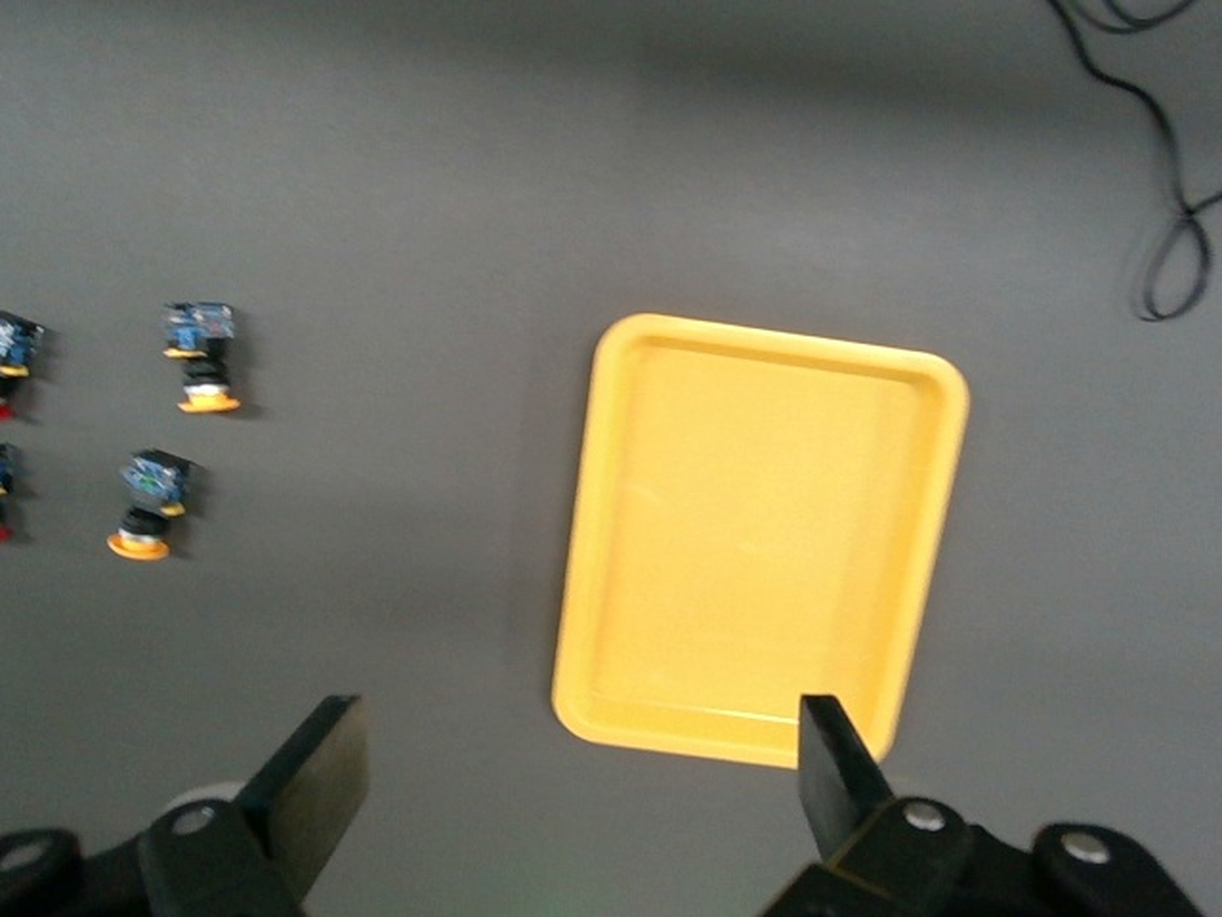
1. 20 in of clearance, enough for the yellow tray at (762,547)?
yep
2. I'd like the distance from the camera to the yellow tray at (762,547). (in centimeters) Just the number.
57.6
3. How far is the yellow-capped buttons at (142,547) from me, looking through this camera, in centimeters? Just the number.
56.4
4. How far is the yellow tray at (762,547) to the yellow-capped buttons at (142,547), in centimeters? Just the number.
47.9
